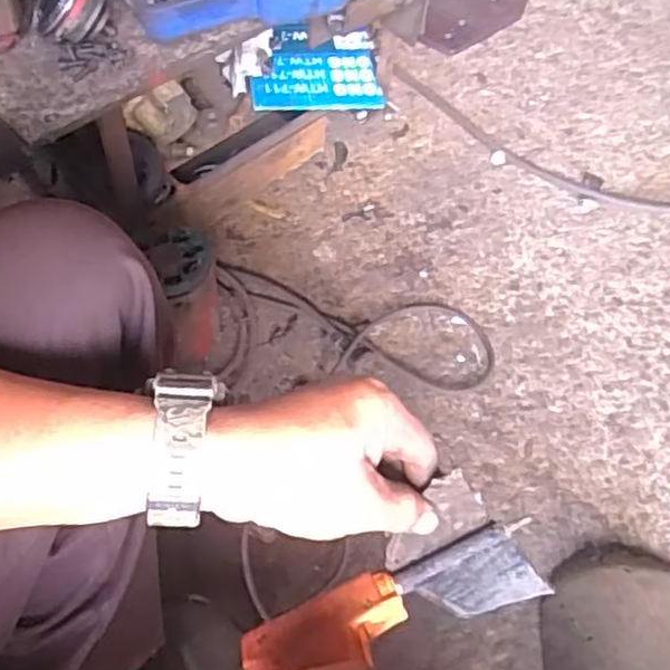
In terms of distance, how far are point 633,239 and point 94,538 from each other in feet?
2.78

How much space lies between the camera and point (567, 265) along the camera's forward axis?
1017mm

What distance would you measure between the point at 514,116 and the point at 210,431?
3.188 feet

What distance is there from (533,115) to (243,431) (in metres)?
0.98

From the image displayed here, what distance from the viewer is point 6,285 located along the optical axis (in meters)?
0.39

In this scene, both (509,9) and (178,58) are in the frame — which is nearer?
(178,58)

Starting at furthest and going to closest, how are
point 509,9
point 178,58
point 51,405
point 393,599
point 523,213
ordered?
point 509,9 > point 523,213 > point 178,58 > point 393,599 > point 51,405

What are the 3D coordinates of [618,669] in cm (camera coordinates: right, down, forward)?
(25.1, 29.3, 71.9)

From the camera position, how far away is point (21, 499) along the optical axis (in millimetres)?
341

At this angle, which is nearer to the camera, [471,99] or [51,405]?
[51,405]

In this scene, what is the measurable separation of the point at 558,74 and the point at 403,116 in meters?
0.30

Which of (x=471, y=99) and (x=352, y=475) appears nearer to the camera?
(x=352, y=475)

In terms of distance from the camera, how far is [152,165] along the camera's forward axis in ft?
2.88

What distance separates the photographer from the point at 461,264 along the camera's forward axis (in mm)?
999

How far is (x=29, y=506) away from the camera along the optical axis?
0.34 m

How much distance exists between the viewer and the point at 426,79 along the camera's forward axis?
1196 mm

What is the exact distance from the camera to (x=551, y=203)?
1.07 meters

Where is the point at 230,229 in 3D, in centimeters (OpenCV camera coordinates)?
(-14.1, -14.4, 99.9)

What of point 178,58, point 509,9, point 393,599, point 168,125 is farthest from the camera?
point 509,9

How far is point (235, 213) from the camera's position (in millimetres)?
1010

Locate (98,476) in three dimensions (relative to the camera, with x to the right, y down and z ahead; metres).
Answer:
(-0.107, 0.062, 0.346)

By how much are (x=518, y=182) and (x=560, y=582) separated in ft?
1.84

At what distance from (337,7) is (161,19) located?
0.679ft
